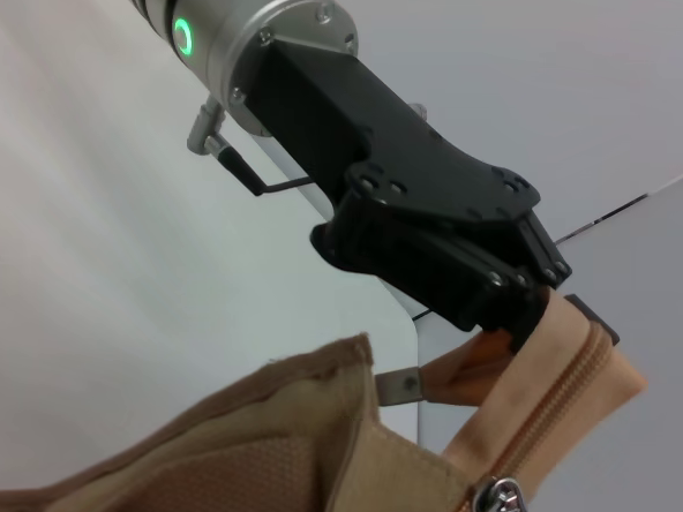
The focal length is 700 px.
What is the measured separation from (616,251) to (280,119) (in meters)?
0.514

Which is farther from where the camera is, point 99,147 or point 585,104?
point 585,104

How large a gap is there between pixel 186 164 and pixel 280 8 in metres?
0.365

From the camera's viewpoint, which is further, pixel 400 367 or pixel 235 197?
pixel 400 367

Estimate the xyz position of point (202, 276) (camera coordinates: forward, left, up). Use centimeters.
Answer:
(50.9, 10.1, -1.5)

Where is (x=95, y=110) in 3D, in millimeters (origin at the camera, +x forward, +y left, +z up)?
(501, 175, 104)

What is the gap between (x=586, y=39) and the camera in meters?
0.610

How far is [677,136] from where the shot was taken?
641 millimetres

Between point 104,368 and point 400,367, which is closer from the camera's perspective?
point 104,368

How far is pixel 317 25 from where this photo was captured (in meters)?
0.223

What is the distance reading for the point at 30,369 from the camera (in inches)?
14.14

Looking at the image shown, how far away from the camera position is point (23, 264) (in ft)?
1.269

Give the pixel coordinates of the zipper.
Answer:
(548,411)

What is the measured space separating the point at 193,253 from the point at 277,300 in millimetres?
92

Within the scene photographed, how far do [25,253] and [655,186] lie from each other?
55.3 centimetres

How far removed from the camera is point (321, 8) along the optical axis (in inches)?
8.65

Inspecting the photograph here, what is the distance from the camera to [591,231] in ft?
2.270

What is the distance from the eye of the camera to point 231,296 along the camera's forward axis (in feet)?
1.726
